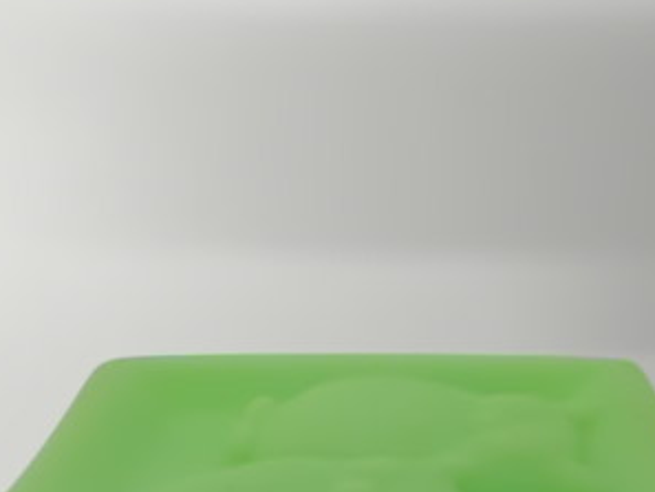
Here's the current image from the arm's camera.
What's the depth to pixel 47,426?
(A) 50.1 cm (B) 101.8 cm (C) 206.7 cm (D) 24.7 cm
D

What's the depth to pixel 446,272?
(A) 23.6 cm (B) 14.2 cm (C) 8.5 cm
A

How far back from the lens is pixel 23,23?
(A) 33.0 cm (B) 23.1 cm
B

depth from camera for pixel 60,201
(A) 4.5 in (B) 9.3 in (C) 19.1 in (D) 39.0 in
B

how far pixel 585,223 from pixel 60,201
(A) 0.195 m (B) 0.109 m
B

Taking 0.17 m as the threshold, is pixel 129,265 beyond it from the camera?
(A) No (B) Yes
B

